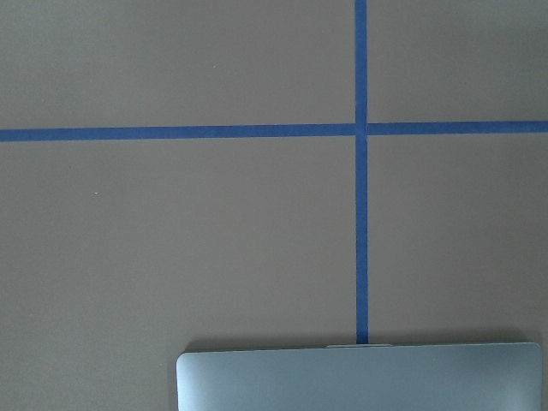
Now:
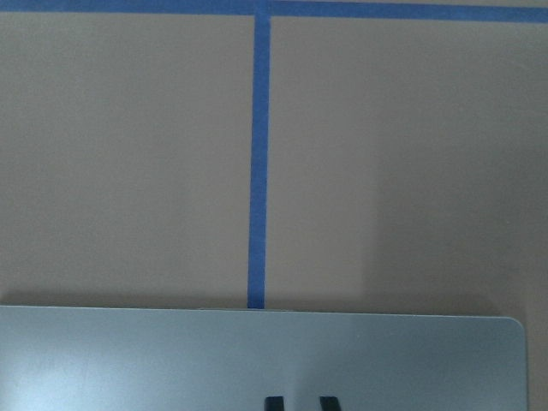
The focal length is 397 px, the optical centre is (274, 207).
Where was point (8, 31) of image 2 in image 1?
[170, 151]
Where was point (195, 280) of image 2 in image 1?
[320, 326]
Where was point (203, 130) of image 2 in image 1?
[320, 221]
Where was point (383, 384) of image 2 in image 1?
[450, 389]
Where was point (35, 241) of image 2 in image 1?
[206, 304]
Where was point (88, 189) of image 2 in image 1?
[241, 266]
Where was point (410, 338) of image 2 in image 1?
[468, 360]
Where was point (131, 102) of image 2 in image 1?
[267, 203]
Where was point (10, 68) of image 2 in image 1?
[175, 180]
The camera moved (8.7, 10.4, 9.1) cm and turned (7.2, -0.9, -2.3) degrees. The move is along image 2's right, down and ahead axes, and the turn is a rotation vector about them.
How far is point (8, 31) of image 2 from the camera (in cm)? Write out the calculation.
Same point in image 1: (170, 151)
Lens distortion: small
Corrected for the turn = (170, 151) rotated by (-7.2, 0.9, 2.3) degrees = (179, 197)
Shift in x = 179 - 8 = 171 px
Pixels from centre = 179 - 274 = -95 px
Depth = (focal length * move right - pixels from centre * move ahead) / shift = (397 * 8.7 - (-95) * 9.1) / 171 = (3453.9 - (-864.5)) / 171 = 4318.4 / 171 = 25.3 cm
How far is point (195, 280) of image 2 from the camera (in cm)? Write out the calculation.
Same point in image 1: (320, 326)
Lens distortion: small
Corrected for the turn = (320, 326) rotated by (-7.2, 0.9, 2.3) degrees = (323, 385)
Shift in x = 323 - 195 = 128 px
Pixels from centre = 323 - 274 = 49 px
Depth = (focal length * move right - pixels from centre * move ahead) / shift = (397 * 8.7 - 49 * 9.1) / 128 = (3453.9 - 445.9) / 128 = 3008 / 128 = 23.5 cm
